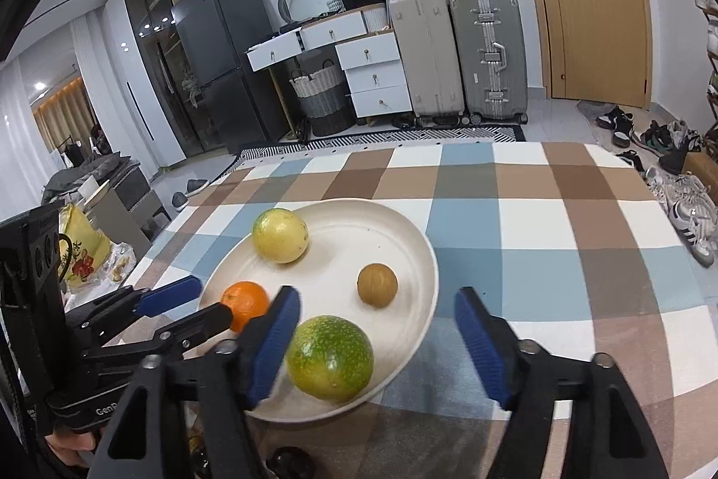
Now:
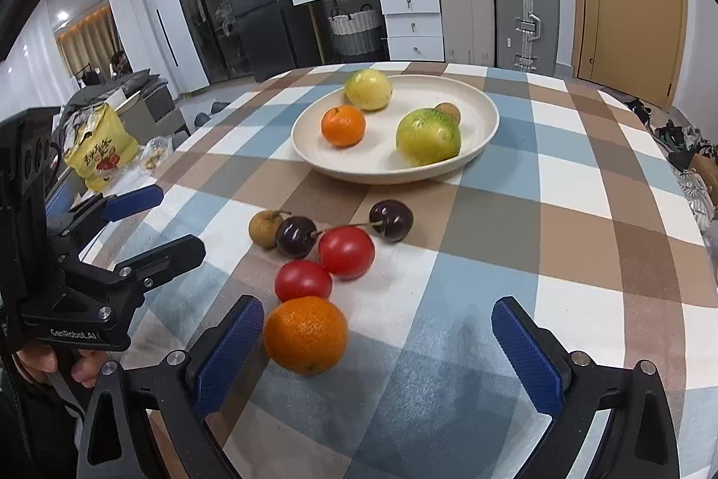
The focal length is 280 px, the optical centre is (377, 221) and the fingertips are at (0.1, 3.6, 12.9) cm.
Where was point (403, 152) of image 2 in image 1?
[296, 383]
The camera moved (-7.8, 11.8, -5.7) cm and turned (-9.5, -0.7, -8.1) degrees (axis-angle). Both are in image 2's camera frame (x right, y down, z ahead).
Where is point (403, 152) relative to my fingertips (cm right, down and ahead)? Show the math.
In image 1: (296, 383)
Lens distortion: too large to triangulate
Estimated depth ≈ 21.4 cm
Right of the camera = (x - centre x) × depth / focal length = (403 - 377) × 21.4 / 280 = 2.0 cm
Down from the camera = (y - centre y) × depth / focal length = (152 - 221) × 21.4 / 280 = -5.3 cm
Offset = (right, down, depth) - fingertips = (2.0, -5.3, 21.4) - (0.1, 3.6, 12.9) = (1.9, -8.9, 8.5) cm
If I closed now, would that point be between the fingertips? no
